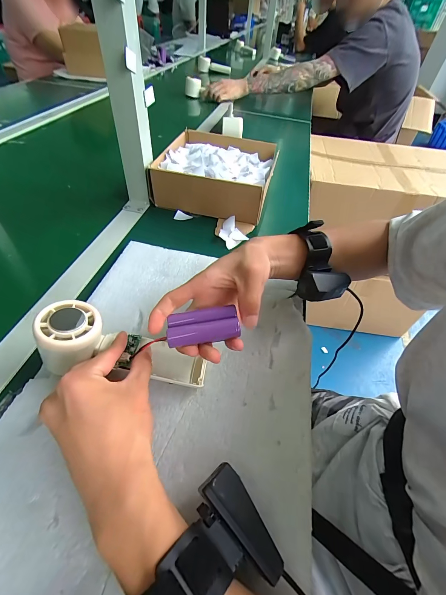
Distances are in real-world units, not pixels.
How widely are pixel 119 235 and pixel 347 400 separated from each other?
48.5 cm

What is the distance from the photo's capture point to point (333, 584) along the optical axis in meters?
0.324

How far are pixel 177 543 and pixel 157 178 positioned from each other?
0.468m

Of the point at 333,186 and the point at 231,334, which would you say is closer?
the point at 231,334

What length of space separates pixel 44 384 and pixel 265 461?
0.738ft

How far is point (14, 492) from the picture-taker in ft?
0.704

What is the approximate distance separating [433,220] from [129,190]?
465mm

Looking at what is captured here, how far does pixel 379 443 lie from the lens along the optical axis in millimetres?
342

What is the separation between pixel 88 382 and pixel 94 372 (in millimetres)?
13

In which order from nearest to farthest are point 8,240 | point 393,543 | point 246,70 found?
1. point 393,543
2. point 8,240
3. point 246,70

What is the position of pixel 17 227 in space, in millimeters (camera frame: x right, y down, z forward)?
(-556, -187, 744)

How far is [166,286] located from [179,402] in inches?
6.26

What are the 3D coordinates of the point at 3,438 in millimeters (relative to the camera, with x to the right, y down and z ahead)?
(-190, 122, 239)

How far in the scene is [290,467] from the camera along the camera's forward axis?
245 mm

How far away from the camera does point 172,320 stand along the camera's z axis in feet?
0.841

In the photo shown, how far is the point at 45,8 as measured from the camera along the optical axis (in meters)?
1.104

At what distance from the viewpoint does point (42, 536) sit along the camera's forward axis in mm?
201

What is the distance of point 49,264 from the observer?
843 mm

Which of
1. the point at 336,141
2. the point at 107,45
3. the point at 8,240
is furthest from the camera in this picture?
the point at 336,141

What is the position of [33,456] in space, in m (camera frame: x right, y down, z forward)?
(-0.160, 0.134, 0.232)

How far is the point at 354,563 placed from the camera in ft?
0.940

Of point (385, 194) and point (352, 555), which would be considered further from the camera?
point (385, 194)
